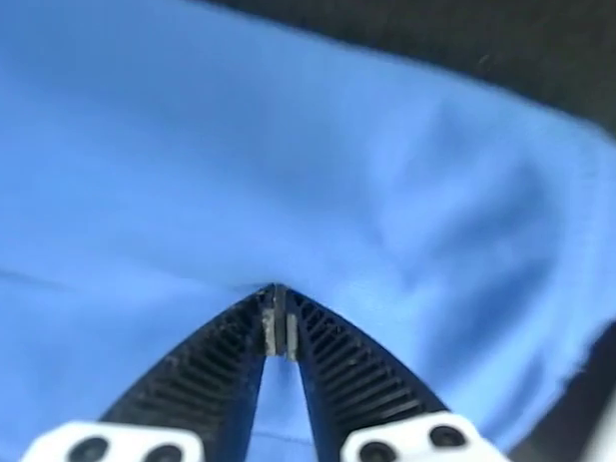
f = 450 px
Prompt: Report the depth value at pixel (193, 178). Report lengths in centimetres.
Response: approx. 12.6 cm

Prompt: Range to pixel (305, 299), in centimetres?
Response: approx. 12.4 cm

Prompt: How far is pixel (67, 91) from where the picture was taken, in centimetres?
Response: approx. 12.0 cm

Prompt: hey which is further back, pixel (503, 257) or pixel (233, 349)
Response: pixel (503, 257)

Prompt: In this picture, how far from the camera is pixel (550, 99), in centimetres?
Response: approx. 13.3 cm

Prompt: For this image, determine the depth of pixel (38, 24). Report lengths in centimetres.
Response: approx. 11.6 cm

